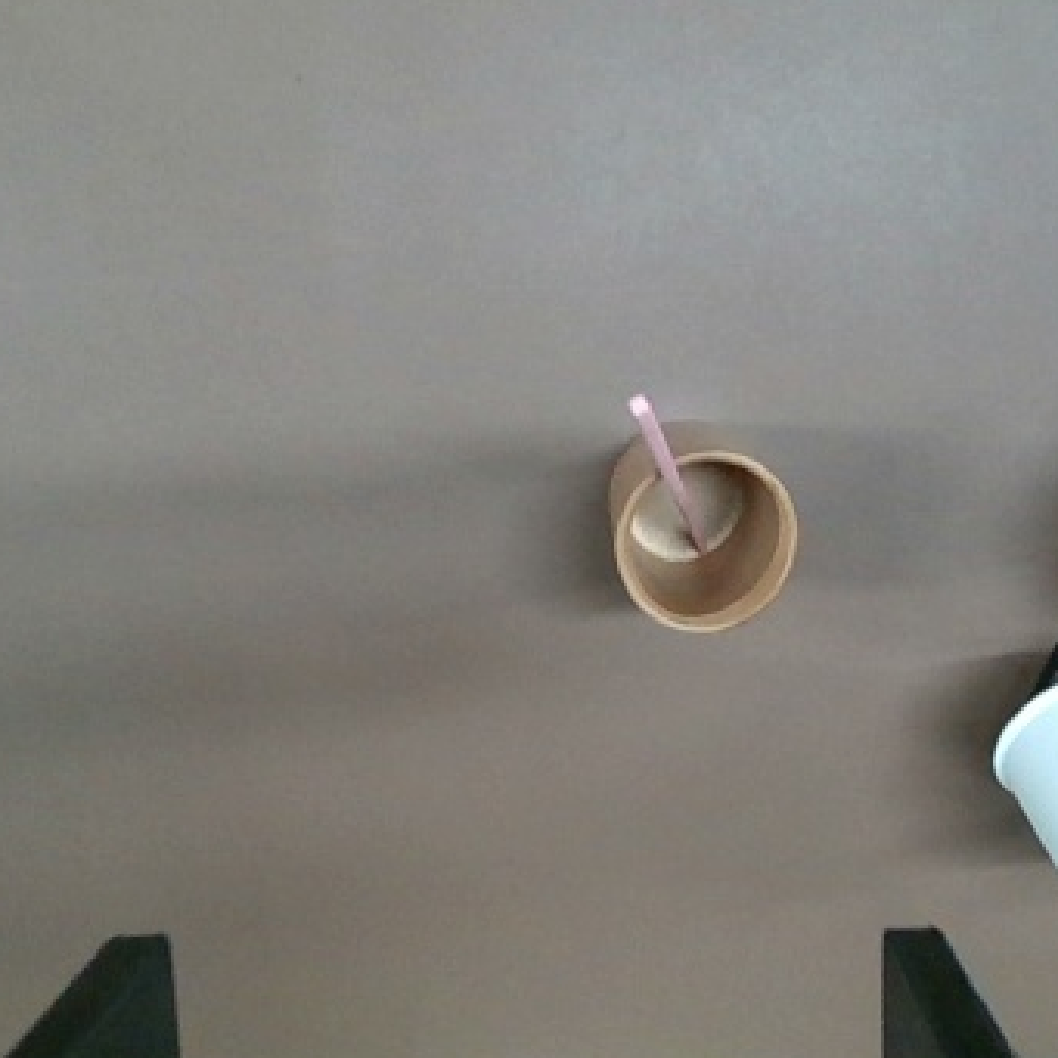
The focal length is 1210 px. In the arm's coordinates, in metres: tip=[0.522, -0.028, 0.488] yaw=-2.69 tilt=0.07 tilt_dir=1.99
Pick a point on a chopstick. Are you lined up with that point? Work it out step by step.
Chopstick: at (662, 460)
Spot straight below the gripper: (585, 448)
Error right in the picture ≈ 0.037 m
Error up in the picture ≈ 0.005 m
Picture right, in the arm's axes = (cos(yaw), sin(yaw)) = (cos(-2.69), sin(-2.69)) = (-0.900, -0.436)
Picture up, in the arm's axes = (-sin(yaw), cos(yaw)) = (0.436, -0.900)
Move = error right × picture right + error up × picture up = 0.037 × (-0.900, -0.436) + 0.005 × (0.436, -0.900) = (-0.031, -0.021) m
Target = tip + move = (0.522, -0.028) + (-0.031, -0.021) = (0.491, -0.049) m
Distance to move = √((-0.031)² + (-0.021)²) = 0.037 m
Lined up (within 0.02 m)? 0.037 ≥ 0.02, so no
